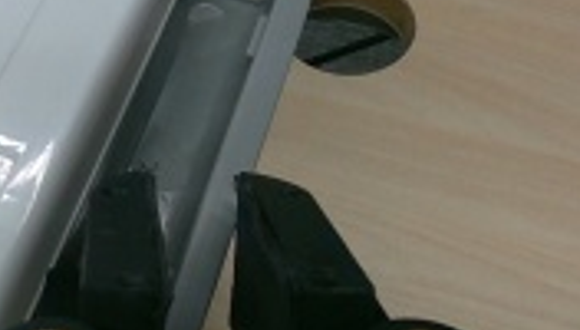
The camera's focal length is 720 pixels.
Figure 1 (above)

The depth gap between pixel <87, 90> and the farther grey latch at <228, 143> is three centimetres.
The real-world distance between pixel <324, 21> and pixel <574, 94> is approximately nine centimetres.
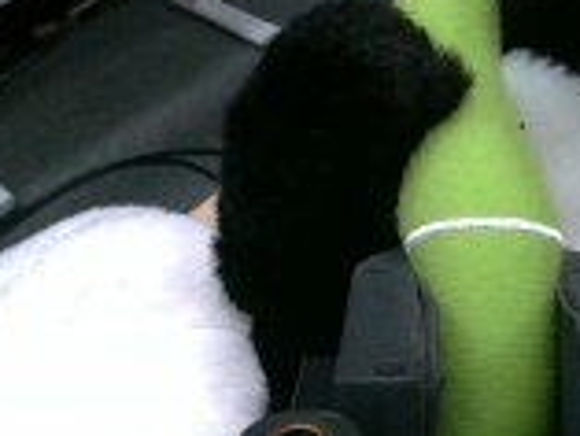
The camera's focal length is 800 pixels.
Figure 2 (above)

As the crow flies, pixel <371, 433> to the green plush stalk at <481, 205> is four centimetres.
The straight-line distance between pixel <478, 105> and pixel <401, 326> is five centimetres.
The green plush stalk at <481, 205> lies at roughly ten centimetres from the camera.
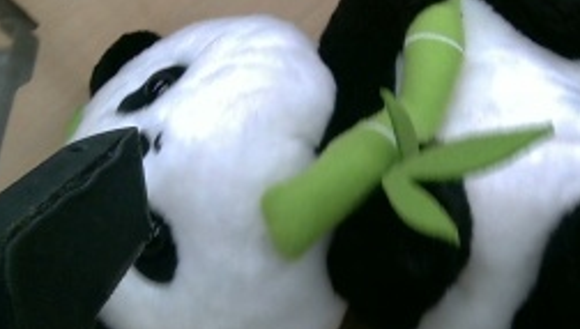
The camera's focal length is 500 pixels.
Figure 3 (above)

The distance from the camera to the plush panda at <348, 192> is thirteen centimetres.
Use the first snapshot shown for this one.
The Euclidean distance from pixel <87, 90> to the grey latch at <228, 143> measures three centimetres.
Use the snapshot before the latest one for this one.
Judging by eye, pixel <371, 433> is seven centimetres from the camera.
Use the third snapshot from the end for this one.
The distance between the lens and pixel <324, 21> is thirty centimetres.
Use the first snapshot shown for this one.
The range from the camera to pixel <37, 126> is eight centimetres.
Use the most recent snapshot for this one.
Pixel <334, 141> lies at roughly fourteen centimetres from the camera.
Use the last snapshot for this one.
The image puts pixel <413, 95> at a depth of fourteen centimetres.
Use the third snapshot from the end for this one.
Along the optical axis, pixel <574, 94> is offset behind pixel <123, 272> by twenty centimetres.
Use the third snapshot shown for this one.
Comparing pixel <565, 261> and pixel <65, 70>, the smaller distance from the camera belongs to pixel <565, 261>.
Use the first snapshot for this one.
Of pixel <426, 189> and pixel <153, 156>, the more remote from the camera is pixel <426, 189>.
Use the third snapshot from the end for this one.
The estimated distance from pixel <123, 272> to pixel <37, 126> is two centimetres.
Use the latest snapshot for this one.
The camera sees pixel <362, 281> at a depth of fifteen centimetres.
